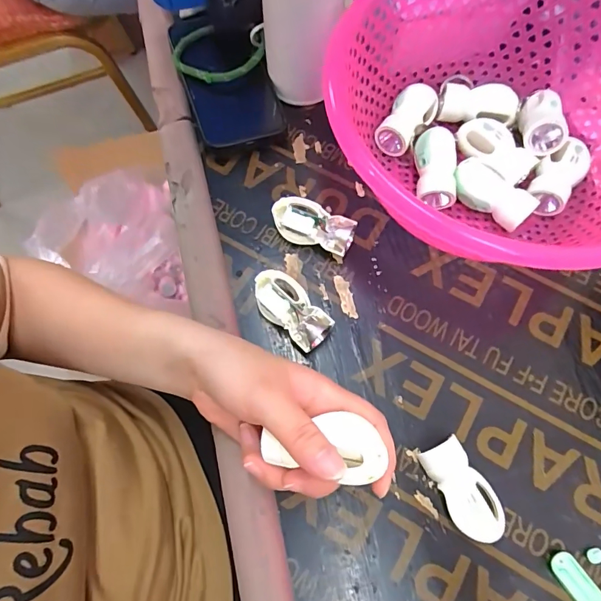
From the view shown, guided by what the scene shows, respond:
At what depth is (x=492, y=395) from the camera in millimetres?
305

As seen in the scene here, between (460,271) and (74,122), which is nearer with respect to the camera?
(460,271)

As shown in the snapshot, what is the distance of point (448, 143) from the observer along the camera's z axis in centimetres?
34.5

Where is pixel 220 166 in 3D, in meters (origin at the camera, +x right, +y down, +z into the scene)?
(-0.070, -0.118, 0.368)

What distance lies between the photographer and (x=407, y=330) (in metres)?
0.322

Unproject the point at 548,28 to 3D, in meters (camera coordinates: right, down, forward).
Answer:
(0.202, -0.222, 0.352)

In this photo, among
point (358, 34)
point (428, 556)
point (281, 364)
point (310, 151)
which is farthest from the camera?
point (310, 151)

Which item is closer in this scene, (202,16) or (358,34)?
(358,34)

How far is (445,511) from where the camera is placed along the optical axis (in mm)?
278

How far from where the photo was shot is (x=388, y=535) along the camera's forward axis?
27.4cm

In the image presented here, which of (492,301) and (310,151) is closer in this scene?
(492,301)

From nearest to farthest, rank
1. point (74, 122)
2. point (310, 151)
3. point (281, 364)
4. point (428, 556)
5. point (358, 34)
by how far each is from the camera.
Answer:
point (281, 364) < point (428, 556) < point (358, 34) < point (310, 151) < point (74, 122)

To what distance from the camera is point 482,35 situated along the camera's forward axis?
1.210 feet

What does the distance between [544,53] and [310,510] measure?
0.409 m

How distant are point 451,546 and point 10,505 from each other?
0.258 meters

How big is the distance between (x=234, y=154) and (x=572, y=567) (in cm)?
38.5

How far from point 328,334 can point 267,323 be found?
4.8 cm

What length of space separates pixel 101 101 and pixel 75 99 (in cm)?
6.3

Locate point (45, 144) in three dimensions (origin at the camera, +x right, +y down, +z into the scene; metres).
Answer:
(-0.645, -0.392, 1.051)

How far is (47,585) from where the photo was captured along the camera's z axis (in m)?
0.211

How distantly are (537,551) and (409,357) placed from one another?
14.5 centimetres

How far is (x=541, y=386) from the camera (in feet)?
1.010

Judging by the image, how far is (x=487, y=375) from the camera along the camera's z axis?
12.24 inches
